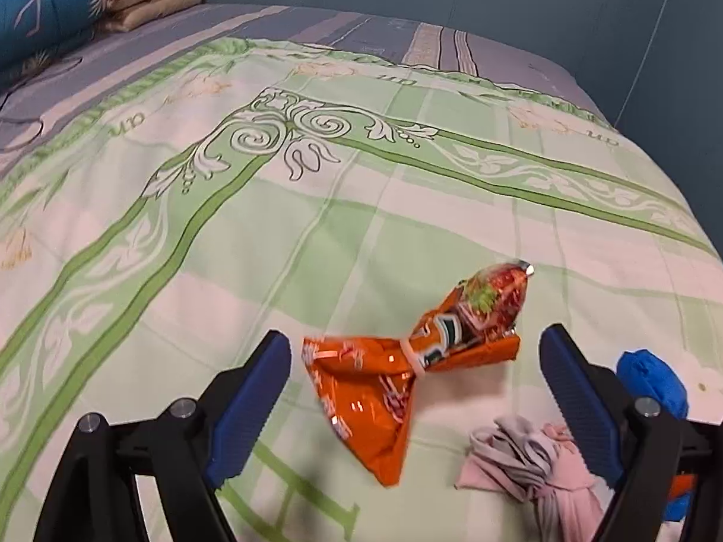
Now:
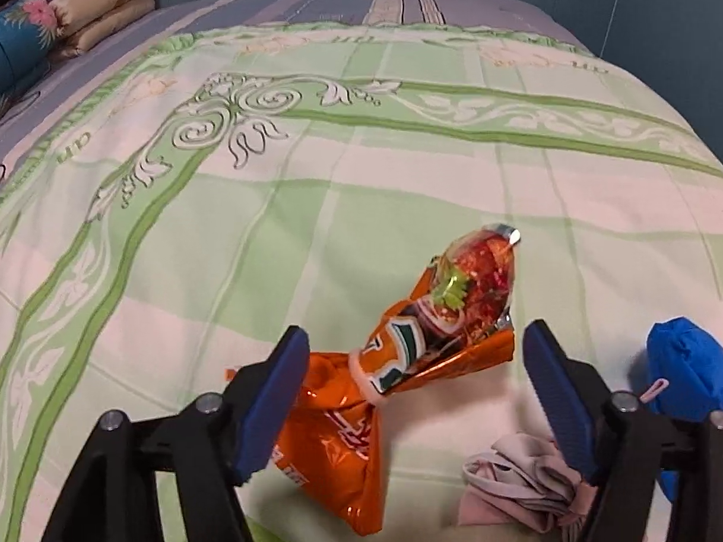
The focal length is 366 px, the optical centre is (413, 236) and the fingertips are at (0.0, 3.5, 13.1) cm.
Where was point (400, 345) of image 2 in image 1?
[443, 333]
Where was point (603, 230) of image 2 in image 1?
[592, 282]
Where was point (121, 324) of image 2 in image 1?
[176, 294]
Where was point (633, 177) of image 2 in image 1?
[625, 242]
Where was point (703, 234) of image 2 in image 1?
[677, 296]
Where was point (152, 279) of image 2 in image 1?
[210, 260]
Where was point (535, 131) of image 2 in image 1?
[547, 192]
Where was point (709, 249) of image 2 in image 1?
[681, 309]
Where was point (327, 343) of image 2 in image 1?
[371, 334]
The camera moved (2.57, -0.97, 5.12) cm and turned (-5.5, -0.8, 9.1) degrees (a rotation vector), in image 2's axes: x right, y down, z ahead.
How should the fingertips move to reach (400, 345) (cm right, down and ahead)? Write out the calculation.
Match in image 1: (443, 333)
Lens distortion: small
With the camera's turn undone = (443, 333) rotated by (5.5, 0.8, -9.1) degrees = (459, 290)
Shift in x = 459 − 400 = 59 px
Pixels from centre = 459 − 413 = 46 px
Depth = (focal length × move right − pixels from centre × move ahead) ÷ shift = (366 × 2.57 − 46 × 5.12) ÷ 59 = (940.62 − 235.52) ÷ 59 = 705.1 ÷ 59 = 12.0 cm
Right of the camera = (x − centre x) × depth ÷ focal length = (400 − 413) × 12.0 ÷ 366 = -0.4 cm
Down from the camera = (y − centre y) × depth ÷ focal length = (345 − 236) × 12.0 ÷ 366 = 3.6 cm
From the fingertips = (right, down, depth) − fingertips = (-0.4, 3.6, 12.0) − (0.0, 3.5, 13.1) = (-0.4, 0.1, -1.1) cm
If I closed now, would that point be between the fingertips? yes
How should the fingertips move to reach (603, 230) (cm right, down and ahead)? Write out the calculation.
Match in image 1: (592, 282)
Lens distortion: too large to triangulate
Depth ≈ 24.0 cm
Right of the camera ≈ 13.8 cm
Down from the camera ≈ -0.4 cm
From the fingertips = (right, down, depth) − fingertips = (13.8, -0.4, 24.0) − (0.0, 3.5, 13.1) = (13.8, -3.9, 10.9) cm
If I closed now, would that point be between the fingertips? no
